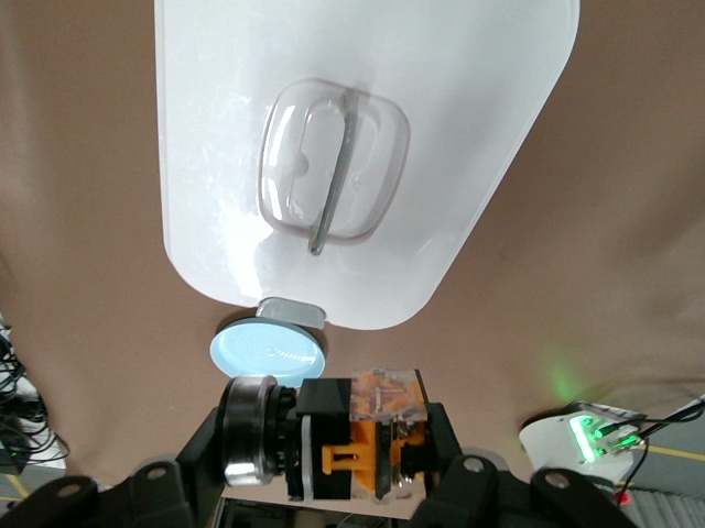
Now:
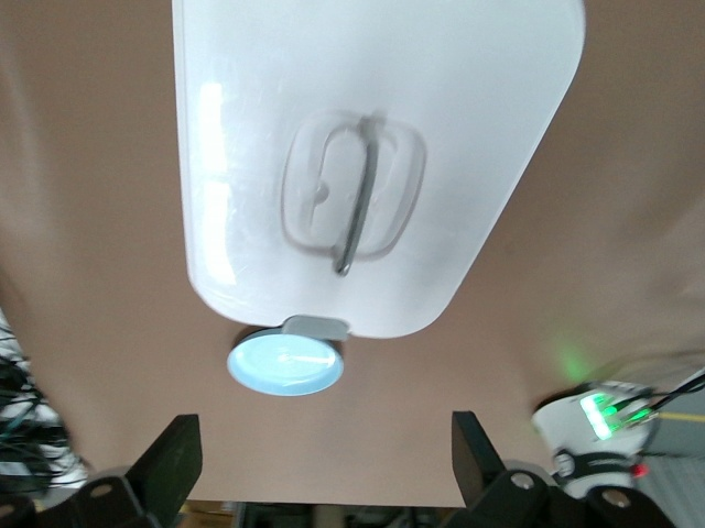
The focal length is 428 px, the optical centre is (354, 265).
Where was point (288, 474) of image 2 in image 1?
hidden
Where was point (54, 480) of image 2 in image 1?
[31, 456]
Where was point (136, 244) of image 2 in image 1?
[123, 217]
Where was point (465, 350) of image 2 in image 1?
[452, 357]
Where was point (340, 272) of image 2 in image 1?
[314, 251]
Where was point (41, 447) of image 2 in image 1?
[19, 420]
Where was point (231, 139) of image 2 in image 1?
[210, 101]
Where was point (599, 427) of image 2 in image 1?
[586, 449]
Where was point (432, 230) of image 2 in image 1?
[414, 216]
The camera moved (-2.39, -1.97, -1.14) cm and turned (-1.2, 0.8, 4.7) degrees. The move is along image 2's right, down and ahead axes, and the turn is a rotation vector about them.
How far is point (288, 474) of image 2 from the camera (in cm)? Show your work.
Match in image 1: hidden, so can't triangulate
Estimated depth ≈ 106.9 cm
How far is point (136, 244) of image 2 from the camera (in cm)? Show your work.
Match in image 1: (123, 217)
Lens distortion: small
With the camera's turn undone = (123, 217) rotated by (1.2, -0.8, -4.7) degrees = (111, 227)
Shift in x = 111 - 136 = -25 px
Pixels from centre = 111 - 354 = -243 px
Depth = (focal length * move right - pixels from centre * move ahead) / shift = (428 * (-2.39) - (-243) * (-1.14)) / (-25) = (-1022.92 - 277.02) / (-25) = -1299.94 / (-25) = 52.0 cm
